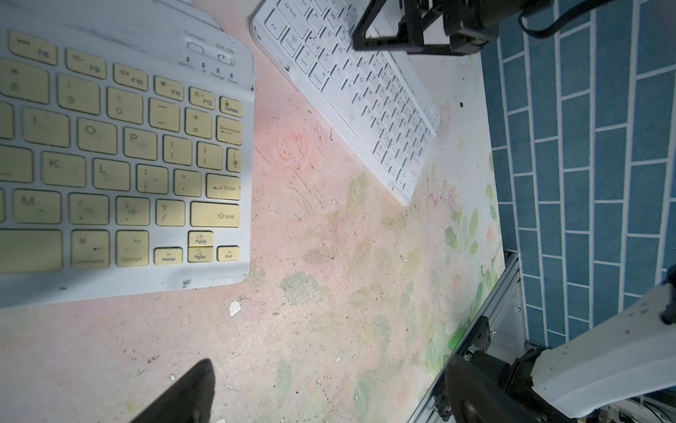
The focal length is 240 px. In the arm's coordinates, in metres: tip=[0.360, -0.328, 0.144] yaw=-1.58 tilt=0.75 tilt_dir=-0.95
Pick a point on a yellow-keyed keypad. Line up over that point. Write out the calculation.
Yellow-keyed keypad: at (64, 168)
Where the gripper would land: (239, 284)
Offset right in the image ≈ -0.088 m
Offset up in the image ≈ 0.076 m
Image right, in the arm's axes = (cos(yaw), sin(yaw)) = (cos(-1.58), sin(-1.58)) = (-0.009, -1.000)
Image up, in the arm's axes = (-sin(yaw), cos(yaw)) = (1.000, -0.009)
Move = offset right * image right + offset up * image up = -0.088 * (-0.009, -1.000) + 0.076 * (1.000, -0.009) = (0.077, 0.087) m
Target = tip + move = (0.360, -0.328) + (0.077, 0.087) = (0.437, -0.241) m
Distance to move = sqrt(0.077^2 + 0.087^2) = 0.116 m
Lined up before moving (within 0.02 m)? 0.116 >= 0.02, so no
